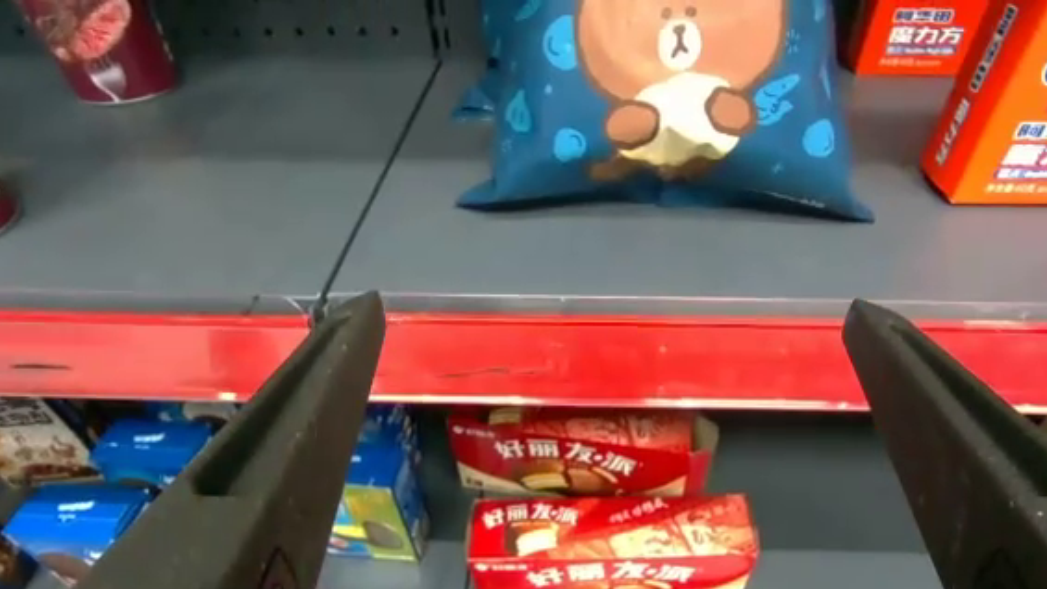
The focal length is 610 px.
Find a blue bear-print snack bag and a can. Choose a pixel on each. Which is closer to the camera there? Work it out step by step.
Blue bear-print snack bag: at (671, 104), depth ≈ 25.3 cm
Can: at (102, 34), depth ≈ 38.9 cm
Comparison: 25.3 < 38.9
Closer: blue bear-print snack bag
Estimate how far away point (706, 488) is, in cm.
66.1
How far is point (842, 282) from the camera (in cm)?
26.5
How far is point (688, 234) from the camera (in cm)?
29.1
